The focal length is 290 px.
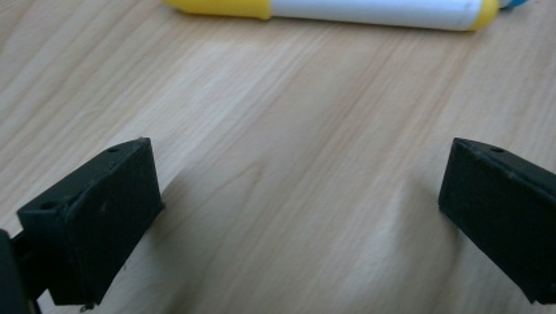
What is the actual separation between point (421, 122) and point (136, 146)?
95 mm

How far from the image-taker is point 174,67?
115mm

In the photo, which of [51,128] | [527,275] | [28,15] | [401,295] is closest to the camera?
[527,275]

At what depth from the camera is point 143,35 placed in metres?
0.122

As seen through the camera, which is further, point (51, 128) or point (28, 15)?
point (28, 15)

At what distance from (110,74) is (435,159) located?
12.6cm

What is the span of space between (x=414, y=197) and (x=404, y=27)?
0.247 feet

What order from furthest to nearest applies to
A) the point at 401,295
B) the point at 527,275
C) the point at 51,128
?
the point at 51,128
the point at 401,295
the point at 527,275

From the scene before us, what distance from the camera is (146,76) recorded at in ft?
0.373

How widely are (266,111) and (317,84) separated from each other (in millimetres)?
23

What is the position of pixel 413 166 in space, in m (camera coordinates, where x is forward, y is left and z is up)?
(0.100, -0.047, -0.003)

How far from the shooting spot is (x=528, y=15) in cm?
12.8

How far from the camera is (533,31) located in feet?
0.407

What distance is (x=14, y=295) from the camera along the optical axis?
0.042 meters

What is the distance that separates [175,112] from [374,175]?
0.075 meters

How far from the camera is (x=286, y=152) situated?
101 mm

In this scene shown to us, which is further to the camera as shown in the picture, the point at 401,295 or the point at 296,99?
the point at 296,99

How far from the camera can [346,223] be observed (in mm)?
92

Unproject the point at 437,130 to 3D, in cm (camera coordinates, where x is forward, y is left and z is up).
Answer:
(10.5, -5.8, 1.0)

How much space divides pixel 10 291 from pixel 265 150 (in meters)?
0.072

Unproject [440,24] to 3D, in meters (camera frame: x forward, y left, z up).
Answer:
(0.116, -0.065, 0.053)

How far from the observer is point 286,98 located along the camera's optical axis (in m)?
0.110

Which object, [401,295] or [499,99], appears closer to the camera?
[401,295]
